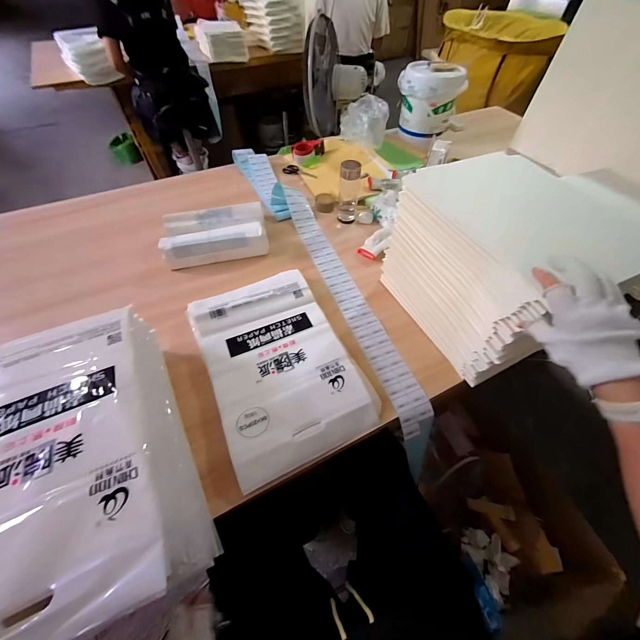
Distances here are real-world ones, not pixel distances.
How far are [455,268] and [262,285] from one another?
461mm

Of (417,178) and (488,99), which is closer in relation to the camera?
(417,178)

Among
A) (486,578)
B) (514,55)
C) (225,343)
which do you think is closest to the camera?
(225,343)

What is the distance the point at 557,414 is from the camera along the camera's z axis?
0.893 meters

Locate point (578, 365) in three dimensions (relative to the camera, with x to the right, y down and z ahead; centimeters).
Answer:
(28.7, 5.1, 31.7)

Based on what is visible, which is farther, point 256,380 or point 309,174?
point 309,174

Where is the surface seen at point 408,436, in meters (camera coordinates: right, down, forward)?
(0.191, 0.253, 0.619)

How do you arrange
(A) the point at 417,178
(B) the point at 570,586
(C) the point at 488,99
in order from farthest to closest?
(C) the point at 488,99 > (B) the point at 570,586 > (A) the point at 417,178

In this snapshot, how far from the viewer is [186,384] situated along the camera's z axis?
25.29 inches

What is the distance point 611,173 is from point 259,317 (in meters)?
1.383

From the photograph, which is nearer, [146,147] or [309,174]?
[309,174]

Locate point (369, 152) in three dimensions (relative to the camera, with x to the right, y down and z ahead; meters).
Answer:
(0.207, -0.697, 1.192)

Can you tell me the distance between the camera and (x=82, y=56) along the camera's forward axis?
1644mm

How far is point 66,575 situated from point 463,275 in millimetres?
716

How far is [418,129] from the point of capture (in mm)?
1275

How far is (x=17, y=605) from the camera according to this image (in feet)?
1.036

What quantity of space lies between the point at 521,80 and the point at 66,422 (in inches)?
108.88

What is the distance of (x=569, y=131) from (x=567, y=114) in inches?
2.39

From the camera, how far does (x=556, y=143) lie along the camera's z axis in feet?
3.838

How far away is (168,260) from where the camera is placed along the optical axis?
2.638ft

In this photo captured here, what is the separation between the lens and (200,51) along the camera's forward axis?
203.0cm

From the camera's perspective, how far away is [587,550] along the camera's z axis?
80.5 cm

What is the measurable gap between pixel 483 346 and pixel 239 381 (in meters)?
0.493
